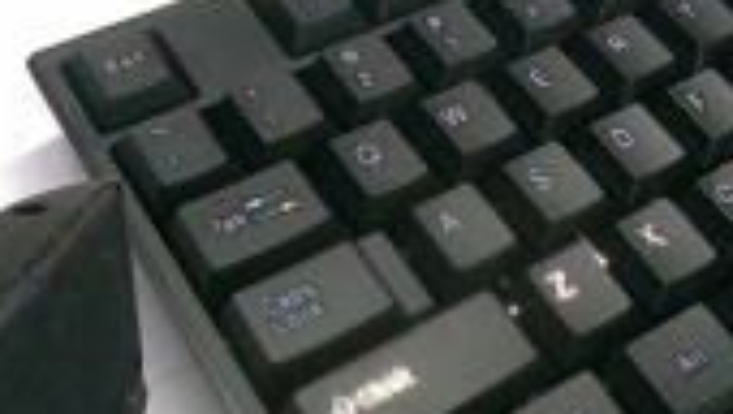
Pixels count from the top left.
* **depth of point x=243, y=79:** 17.6 cm
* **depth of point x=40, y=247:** 8.9 cm
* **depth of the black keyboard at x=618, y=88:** 17.8 cm
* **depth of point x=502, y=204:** 16.3 cm
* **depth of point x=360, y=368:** 13.8 cm
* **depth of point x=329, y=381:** 13.7 cm
